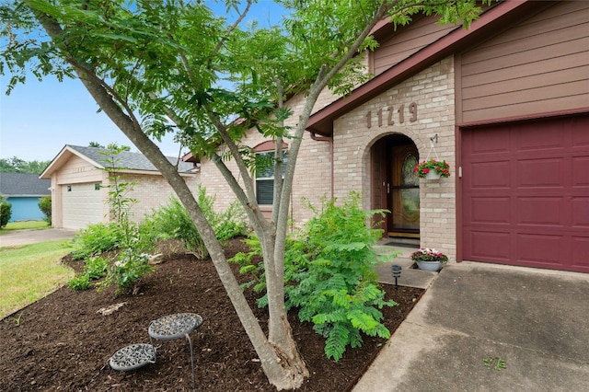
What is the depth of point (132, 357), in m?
2.166
